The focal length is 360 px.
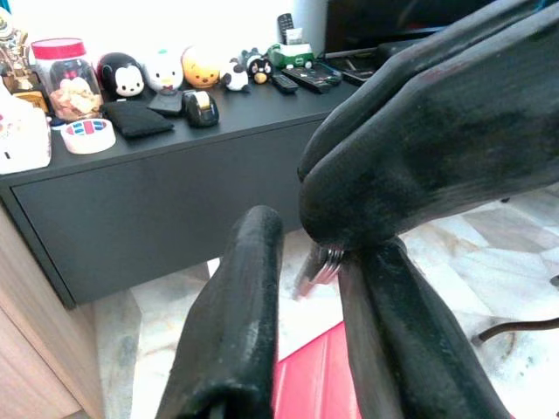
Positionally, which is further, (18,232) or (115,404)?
(115,404)

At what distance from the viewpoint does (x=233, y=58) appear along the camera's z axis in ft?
3.485

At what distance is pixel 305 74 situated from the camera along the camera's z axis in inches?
40.22

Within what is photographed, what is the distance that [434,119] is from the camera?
0.187 ft

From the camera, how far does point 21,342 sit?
0.574 metres

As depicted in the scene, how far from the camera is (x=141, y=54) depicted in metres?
0.952

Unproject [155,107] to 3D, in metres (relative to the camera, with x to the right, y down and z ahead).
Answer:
(-0.292, -0.227, 0.801)

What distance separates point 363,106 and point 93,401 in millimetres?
928

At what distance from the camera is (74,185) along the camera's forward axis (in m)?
0.649

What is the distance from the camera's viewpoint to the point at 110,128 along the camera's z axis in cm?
69.2

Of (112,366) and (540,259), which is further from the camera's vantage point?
(540,259)

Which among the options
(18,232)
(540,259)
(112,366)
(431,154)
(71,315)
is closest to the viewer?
(431,154)

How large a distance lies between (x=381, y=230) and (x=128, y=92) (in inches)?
37.55

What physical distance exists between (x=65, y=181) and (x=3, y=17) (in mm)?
383

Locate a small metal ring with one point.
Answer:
(327, 257)

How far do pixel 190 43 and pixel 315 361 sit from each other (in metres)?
0.914

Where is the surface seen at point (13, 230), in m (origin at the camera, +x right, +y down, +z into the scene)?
(-0.483, 0.041, 0.626)

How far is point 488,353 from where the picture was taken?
36.75 inches
